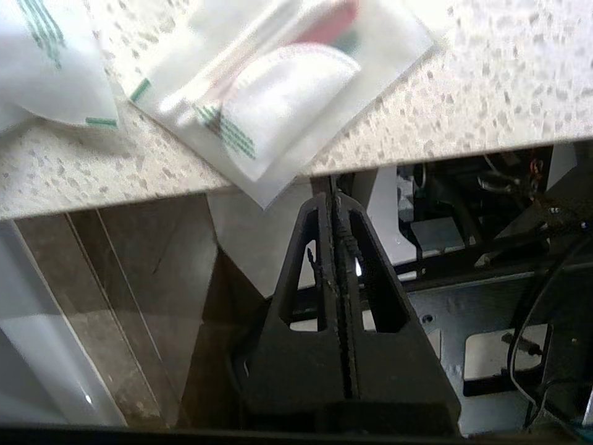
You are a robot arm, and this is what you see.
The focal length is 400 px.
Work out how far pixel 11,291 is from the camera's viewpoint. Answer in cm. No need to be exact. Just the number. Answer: 46
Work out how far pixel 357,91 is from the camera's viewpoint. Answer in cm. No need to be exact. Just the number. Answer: 15
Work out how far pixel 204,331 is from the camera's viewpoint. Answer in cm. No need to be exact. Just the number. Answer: 92
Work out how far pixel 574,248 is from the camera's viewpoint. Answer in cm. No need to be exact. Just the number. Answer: 22
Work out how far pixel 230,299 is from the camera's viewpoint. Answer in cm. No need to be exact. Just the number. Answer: 121
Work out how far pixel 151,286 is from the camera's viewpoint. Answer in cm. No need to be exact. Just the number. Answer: 66
